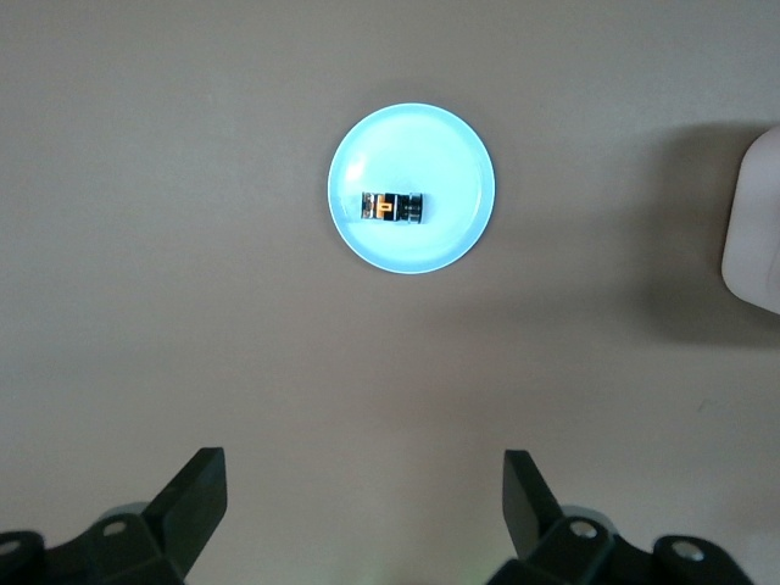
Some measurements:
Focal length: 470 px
<question>State the distance between the gripper fingertips and the light blue plate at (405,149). Round it.</question>
<answer>The fingertips are 43 centimeters from the light blue plate.</answer>
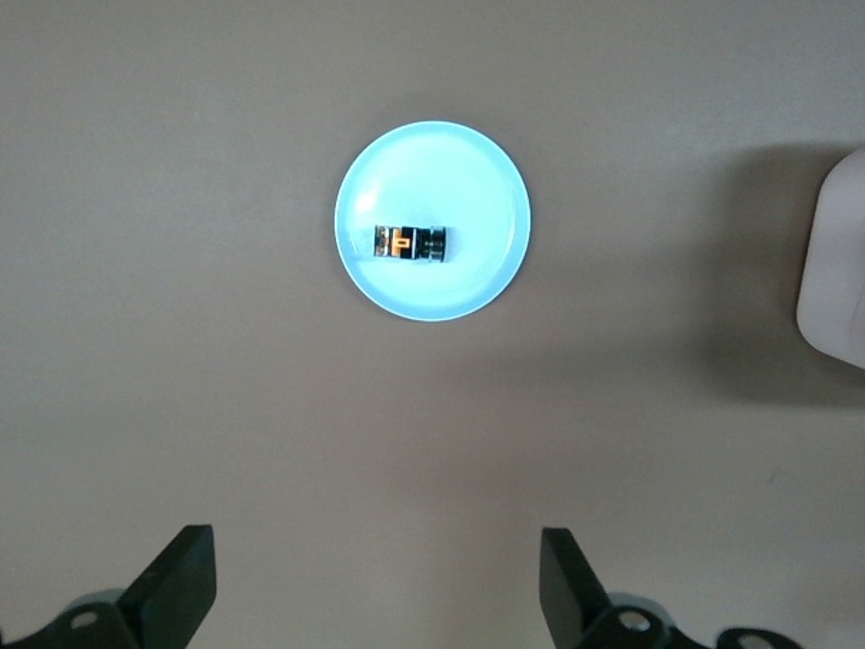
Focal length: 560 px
<question>State the distance between the gripper fingertips and the light blue plate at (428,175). Round it.</question>
<answer>The fingertips are 43 centimeters from the light blue plate.</answer>
